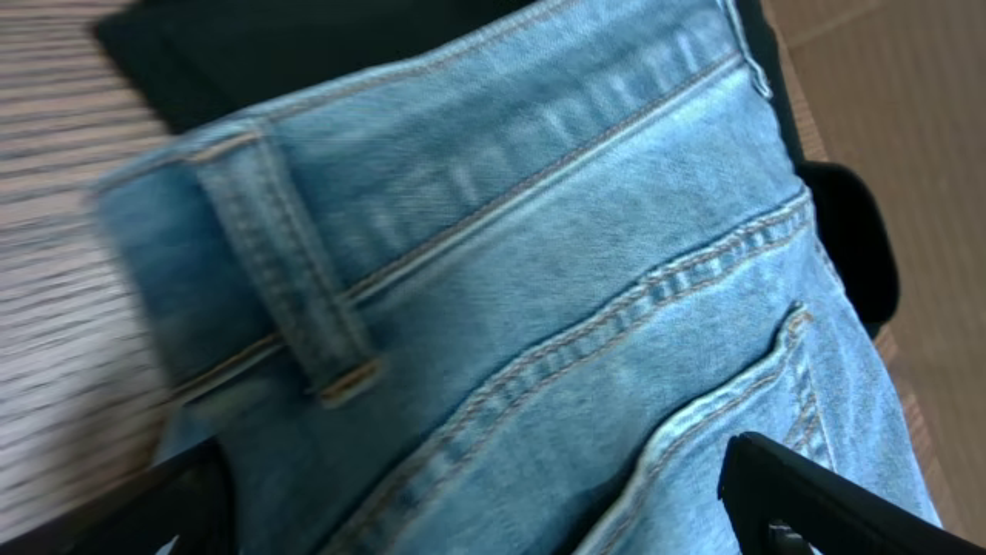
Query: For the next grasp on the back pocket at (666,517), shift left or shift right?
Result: right
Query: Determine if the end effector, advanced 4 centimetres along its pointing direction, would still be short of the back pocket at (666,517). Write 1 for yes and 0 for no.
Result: 0
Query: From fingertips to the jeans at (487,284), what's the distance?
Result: ~3.5 centimetres
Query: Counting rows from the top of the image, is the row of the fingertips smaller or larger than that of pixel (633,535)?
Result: smaller
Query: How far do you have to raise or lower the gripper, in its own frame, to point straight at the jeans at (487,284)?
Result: 2.5 centimetres up
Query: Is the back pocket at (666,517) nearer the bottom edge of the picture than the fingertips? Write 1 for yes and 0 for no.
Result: 1
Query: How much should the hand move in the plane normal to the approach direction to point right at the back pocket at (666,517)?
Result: 4.6 centimetres right; 3.8 centimetres down
